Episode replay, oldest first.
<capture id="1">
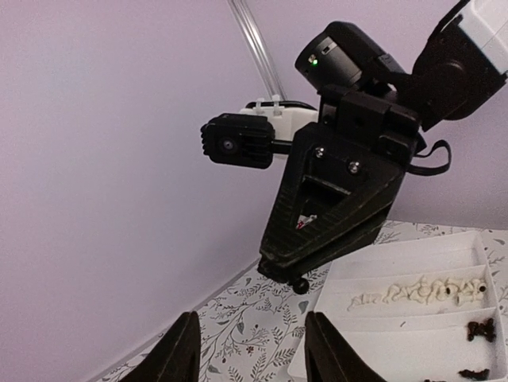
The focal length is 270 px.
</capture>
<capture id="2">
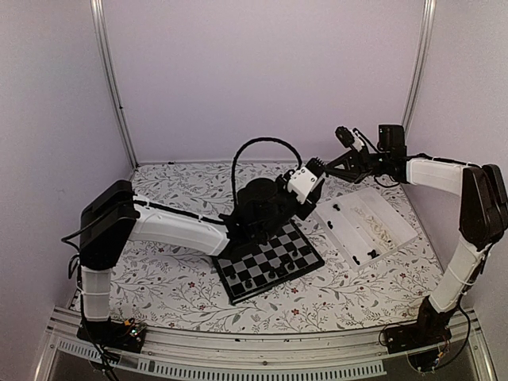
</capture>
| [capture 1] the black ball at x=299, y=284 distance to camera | 117 millimeters. |
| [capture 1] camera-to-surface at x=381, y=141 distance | 133 millimeters. |
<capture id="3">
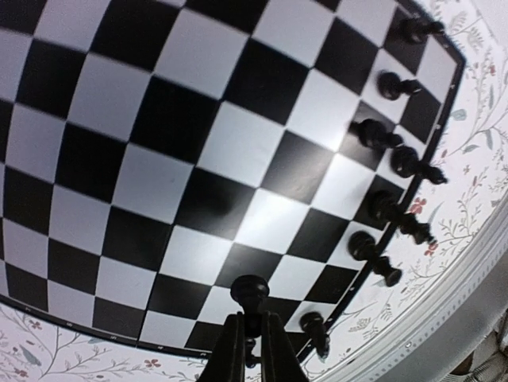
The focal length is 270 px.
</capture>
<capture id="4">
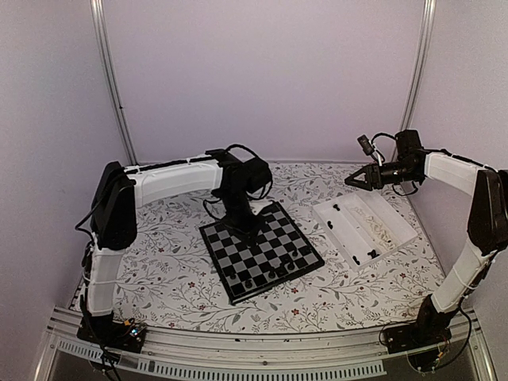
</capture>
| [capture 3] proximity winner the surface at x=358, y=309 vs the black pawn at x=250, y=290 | The black pawn at x=250, y=290. |
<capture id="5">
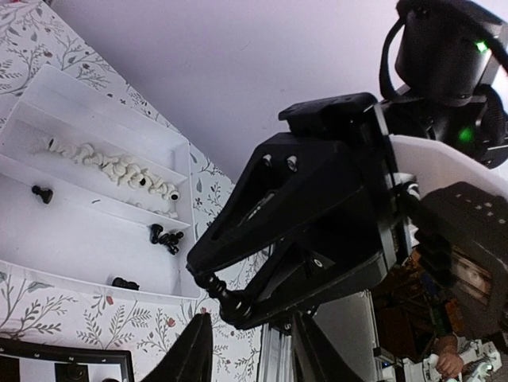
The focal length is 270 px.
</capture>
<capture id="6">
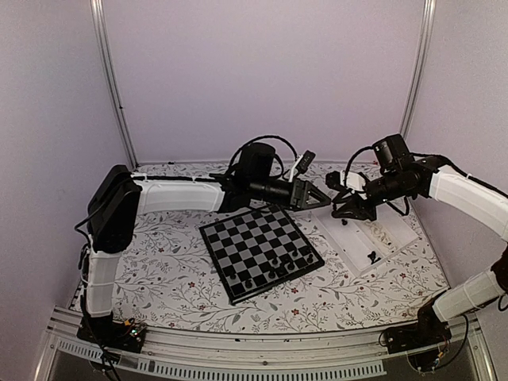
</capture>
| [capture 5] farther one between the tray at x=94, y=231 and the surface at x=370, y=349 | The surface at x=370, y=349. |
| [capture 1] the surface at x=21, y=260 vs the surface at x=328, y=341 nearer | The surface at x=328, y=341. |
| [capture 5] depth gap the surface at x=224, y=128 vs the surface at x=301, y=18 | 140 millimeters. |
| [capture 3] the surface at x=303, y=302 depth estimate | 169 millimeters. |
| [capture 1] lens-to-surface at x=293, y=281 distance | 115 millimeters. |
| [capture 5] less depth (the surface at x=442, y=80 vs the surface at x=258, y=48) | The surface at x=442, y=80. |
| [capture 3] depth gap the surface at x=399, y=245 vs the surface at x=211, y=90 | 87 millimeters. |
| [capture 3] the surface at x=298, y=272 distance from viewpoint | 157 millimeters. |
